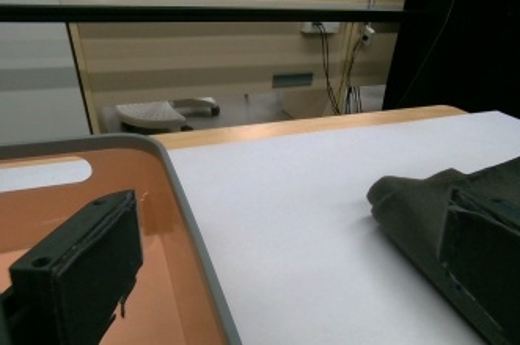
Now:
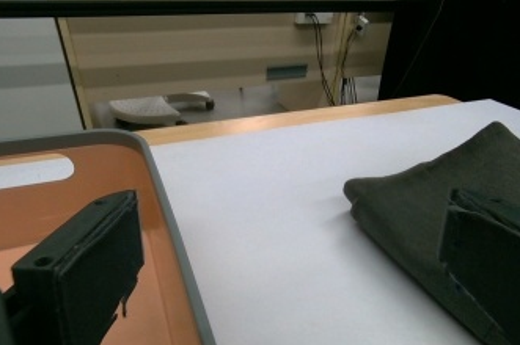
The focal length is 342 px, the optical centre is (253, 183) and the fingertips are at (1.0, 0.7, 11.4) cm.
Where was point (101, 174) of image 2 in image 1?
[118, 177]
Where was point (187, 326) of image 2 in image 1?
[209, 327]
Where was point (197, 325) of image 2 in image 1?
[221, 325]
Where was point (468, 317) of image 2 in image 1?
[476, 319]
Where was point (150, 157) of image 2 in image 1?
[168, 161]
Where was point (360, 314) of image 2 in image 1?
[376, 319]
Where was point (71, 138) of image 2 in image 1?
[88, 142]
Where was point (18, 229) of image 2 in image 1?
[32, 230]
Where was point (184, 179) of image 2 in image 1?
[196, 183]
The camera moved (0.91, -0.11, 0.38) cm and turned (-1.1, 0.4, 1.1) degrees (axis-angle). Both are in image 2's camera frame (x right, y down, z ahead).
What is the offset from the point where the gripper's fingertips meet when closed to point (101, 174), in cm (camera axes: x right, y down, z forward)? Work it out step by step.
Match in image 1: (118, 177)
Lens distortion: small
Without the rotation = (118, 177) rotated by (1.1, -0.4, -1.1) degrees = (115, 173)
Shift in x = 115 - 101 = 14 px
Pixels from centre = 115 - 253 = -138 px
Depth = (focal length * move right - pixels from centre * move ahead) / shift = (342 * 0.91 - (-138) * 0.38) / 14 = (311.22 - (-52.44)) / 14 = 363.66 / 14 = 26.0 cm
Right of the camera = (x - centre x) * depth / focal length = (101 - 253) * 26.0 / 342 = -11.6 cm
Down from the camera = (y - centre y) * depth / focal length = (174 - 183) * 26.0 / 342 = -0.7 cm
From the fingertips = (right, down, depth) - fingertips = (-11.6, -0.7, 26.0) - (1.0, 0.7, 11.4) = (-12.6, -1.4, 14.6) cm
Between the fingers? no
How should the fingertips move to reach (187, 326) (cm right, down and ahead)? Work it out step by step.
Match in image 1: (209, 327)
Lens distortion: small
Without the rotation = (209, 327) rotated by (1.1, -0.4, -1.1) degrees = (210, 320)
Shift in x = 210 - 187 = 23 px
Pixels from centre = 210 - 253 = -43 px
Depth = (focal length * move right - pixels from centre * move ahead) / shift = (342 * 0.91 - (-43) * 0.38) / 23 = (311.22 - (-16.34)) / 23 = 327.56 / 23 = 14.2 cm
Right of the camera = (x - centre x) * depth / focal length = (187 - 253) * 14.2 / 342 = -2.7 cm
Down from the camera = (y - centre y) * depth / focal length = (326 - 183) * 14.2 / 342 = 5.9 cm
From the fingertips = (right, down, depth) - fingertips = (-2.7, 5.9, 14.2) - (1.0, 0.7, 11.4) = (-3.7, 5.2, 2.8) cm
Between the fingers? no
